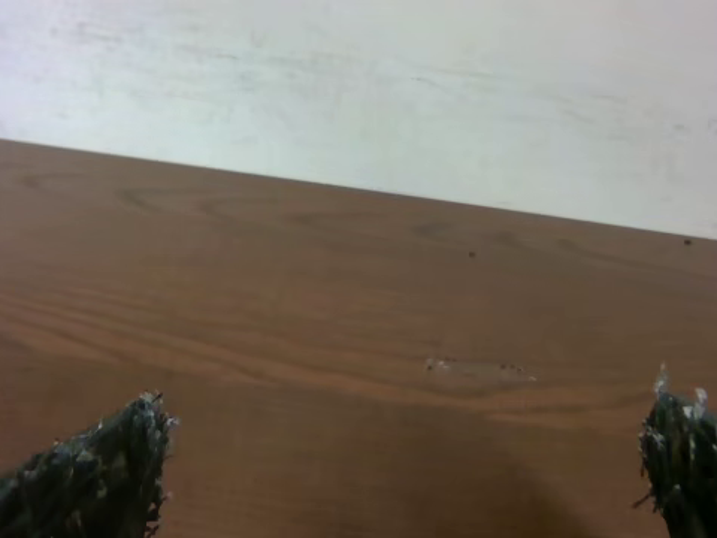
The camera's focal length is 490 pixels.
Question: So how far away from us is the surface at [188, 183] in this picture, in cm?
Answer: Approximately 58.7 cm

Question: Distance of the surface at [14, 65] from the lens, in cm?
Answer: Approximately 60.2 cm

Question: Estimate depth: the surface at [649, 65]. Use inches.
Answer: Approximately 19.1 in

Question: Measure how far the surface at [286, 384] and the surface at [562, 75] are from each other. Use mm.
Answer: Approximately 429 mm

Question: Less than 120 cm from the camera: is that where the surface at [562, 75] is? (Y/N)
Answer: Y

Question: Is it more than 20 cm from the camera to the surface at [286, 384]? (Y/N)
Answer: Y

